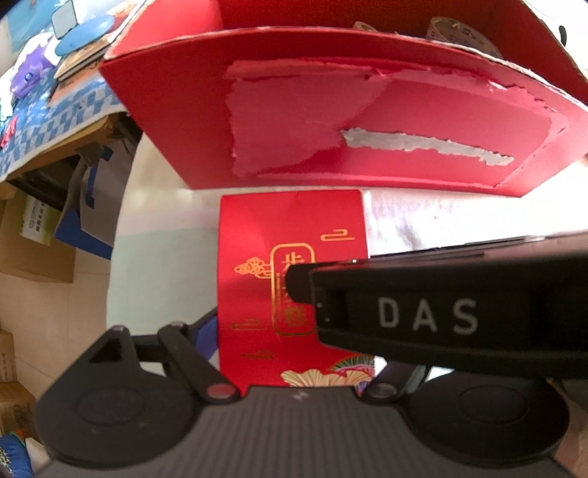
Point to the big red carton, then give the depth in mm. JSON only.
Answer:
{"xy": [330, 121], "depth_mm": 123}

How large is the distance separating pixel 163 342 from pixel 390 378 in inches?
2.91

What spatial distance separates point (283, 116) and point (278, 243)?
61mm

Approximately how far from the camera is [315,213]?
0.140m

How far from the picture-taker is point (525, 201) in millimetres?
193

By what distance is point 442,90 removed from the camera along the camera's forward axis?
0.307 feet

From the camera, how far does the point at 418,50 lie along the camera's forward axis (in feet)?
0.247

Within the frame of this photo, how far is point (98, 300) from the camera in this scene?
0.952 meters

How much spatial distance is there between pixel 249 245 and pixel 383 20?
0.269 m

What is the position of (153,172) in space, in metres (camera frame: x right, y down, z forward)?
(-0.129, -0.062, 0.204)

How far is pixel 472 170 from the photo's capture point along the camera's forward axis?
15.8 cm

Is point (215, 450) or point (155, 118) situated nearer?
point (215, 450)

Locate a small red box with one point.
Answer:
(290,257)

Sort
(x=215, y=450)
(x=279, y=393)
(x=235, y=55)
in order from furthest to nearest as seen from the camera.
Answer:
(x=235, y=55) → (x=279, y=393) → (x=215, y=450)

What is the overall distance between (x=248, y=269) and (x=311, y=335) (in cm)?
4.3

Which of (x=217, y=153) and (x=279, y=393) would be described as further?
(x=217, y=153)

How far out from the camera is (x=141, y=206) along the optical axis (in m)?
0.197

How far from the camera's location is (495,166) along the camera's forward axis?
0.149 metres

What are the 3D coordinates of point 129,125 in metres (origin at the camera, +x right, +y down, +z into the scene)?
(-0.246, -0.169, 0.305)
